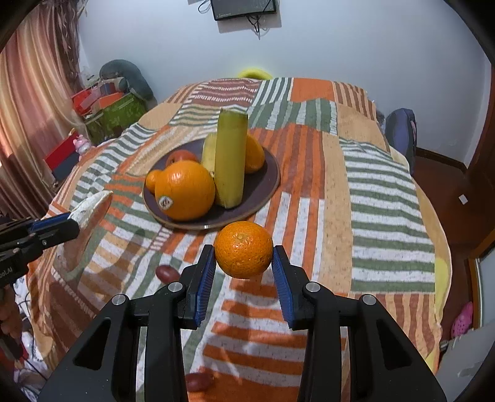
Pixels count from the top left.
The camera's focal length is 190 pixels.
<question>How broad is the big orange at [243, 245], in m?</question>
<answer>Around 0.035 m, I'd say.</answer>
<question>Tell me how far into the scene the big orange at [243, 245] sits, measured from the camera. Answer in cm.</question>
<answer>10.5 cm or so.</answer>
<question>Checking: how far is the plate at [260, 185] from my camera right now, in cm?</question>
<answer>That's 24.5 cm.</answer>
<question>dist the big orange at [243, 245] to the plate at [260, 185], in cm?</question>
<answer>Estimated: 14.9 cm.</answer>
